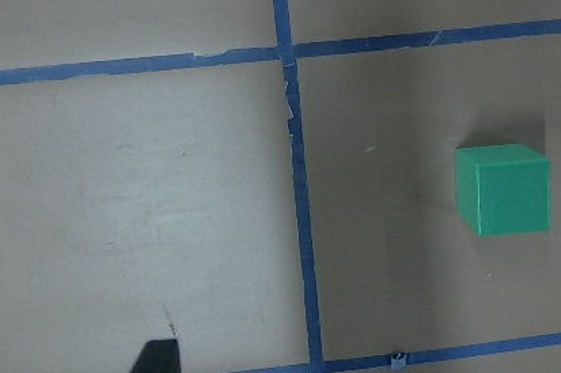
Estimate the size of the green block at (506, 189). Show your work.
True span ≈ 6.2 cm
Endpoints: (457, 189), (549, 189)
Span in the image = 549 − 457 = 92 px
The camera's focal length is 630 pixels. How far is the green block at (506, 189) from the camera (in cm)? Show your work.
Distance = focal length × true span ÷ span in the image = 630 × 6.2 ÷ 92 = 42.5 cm
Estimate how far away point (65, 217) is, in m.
0.44
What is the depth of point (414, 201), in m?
0.46
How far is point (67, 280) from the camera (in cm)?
44.7
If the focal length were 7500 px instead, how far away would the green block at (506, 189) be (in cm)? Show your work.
Distance = focal length × true span ÷ span in the image = 7500 × 6.2 ÷ 92 = 505.4 cm
